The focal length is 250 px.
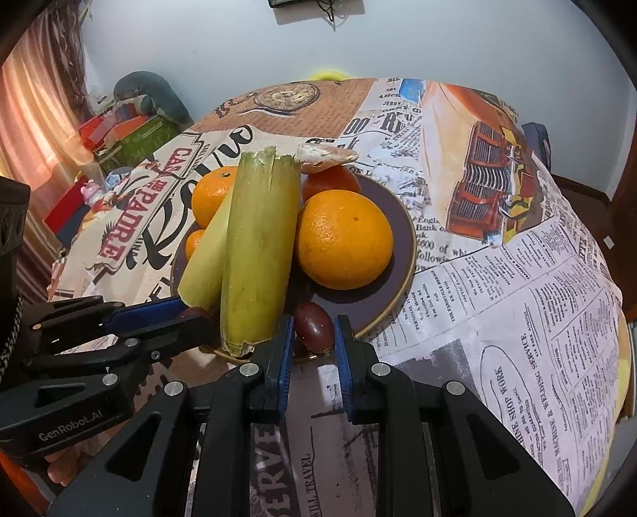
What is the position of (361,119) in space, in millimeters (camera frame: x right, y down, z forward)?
(78, -226, 333)

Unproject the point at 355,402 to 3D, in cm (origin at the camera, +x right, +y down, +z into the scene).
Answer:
(1.4, 4.4, 6.9)

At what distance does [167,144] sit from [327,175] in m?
0.386

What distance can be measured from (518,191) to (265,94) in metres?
0.475

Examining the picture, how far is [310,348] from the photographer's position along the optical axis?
120 millimetres

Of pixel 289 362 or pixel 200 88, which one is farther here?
pixel 200 88

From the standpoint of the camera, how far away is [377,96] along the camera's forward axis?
0.369 metres

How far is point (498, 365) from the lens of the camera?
0.110 m

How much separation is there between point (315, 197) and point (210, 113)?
45.9cm

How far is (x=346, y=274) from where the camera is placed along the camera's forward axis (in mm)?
135

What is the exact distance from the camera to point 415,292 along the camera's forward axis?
15.3 centimetres

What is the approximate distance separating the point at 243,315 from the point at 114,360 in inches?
2.71

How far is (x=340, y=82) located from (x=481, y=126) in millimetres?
327

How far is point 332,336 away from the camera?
119 mm

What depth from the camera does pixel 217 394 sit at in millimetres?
65

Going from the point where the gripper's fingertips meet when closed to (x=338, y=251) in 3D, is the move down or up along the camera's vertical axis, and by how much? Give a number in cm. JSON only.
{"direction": "up", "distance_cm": 4.3}

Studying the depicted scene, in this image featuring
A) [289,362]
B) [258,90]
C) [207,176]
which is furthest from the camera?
[258,90]

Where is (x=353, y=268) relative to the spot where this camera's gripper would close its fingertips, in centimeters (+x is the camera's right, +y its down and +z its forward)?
(2.2, -3.4, 0.4)

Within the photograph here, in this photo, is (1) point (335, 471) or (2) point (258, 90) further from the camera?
(2) point (258, 90)

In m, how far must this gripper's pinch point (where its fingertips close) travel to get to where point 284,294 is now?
0.025

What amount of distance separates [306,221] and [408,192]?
127 mm

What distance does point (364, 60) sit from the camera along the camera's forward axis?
846 mm

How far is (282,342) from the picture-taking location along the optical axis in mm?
95

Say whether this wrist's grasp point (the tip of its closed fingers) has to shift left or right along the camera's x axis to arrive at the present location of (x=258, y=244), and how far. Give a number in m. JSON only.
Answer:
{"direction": "left", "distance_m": 0.027}

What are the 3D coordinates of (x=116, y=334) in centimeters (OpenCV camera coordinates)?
(-11.6, 4.2, 10.8)

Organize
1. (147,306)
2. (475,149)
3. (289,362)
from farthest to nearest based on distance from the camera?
(475,149), (147,306), (289,362)
